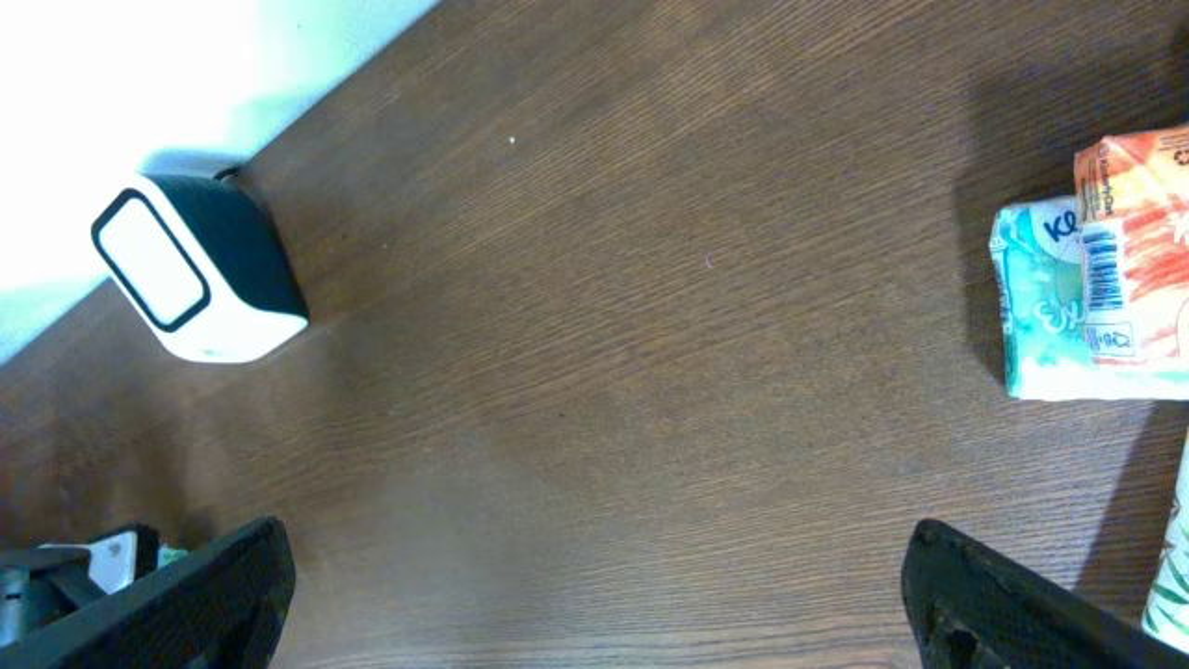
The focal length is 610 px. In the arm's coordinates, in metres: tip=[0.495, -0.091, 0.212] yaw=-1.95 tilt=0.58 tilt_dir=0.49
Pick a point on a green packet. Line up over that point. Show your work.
Green packet: pixel (1054, 372)
Where the gripper would land: (794, 378)
Error right in the image ≈ 0.095 m
Error up in the image ≈ 0.012 m
Image right, in the arm's axes = (cos(yaw), sin(yaw)) = (cos(-1.95), sin(-1.95)) = (-0.370, -0.929)
Image up, in the arm's axes = (-sin(yaw), cos(yaw)) = (0.929, -0.370)
Move = error right × image right + error up × image up = 0.095 × (-0.370, -0.929) + 0.012 × (0.929, -0.370) = (-0.024, -0.093) m
Target = tip + move = (0.495, -0.091) + (-0.024, -0.093) = (0.471, -0.184) m
Distance to move = √((-0.024)² + (-0.093)²) = 0.096 m
Lined up to begin with (within 0.02 m)? 0.096 ≥ 0.02, so no
